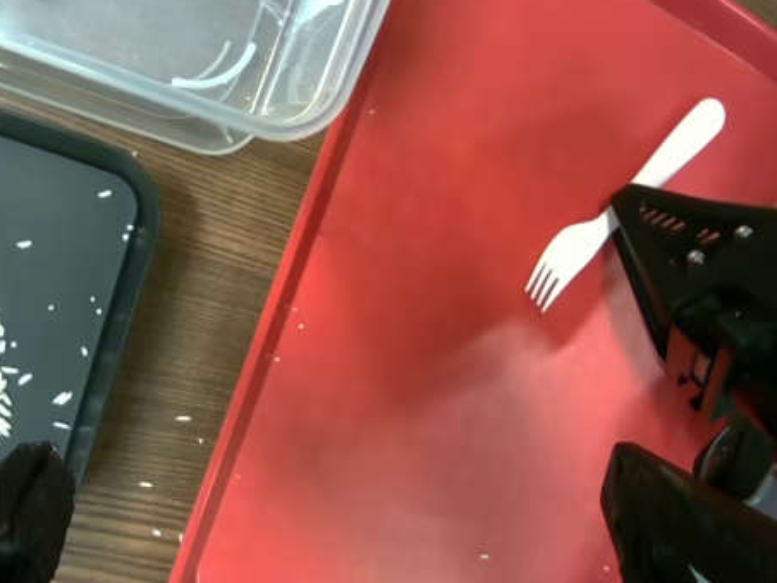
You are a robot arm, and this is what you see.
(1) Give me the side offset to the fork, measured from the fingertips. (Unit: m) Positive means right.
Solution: 0.129
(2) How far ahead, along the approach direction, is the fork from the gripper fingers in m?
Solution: 0.206
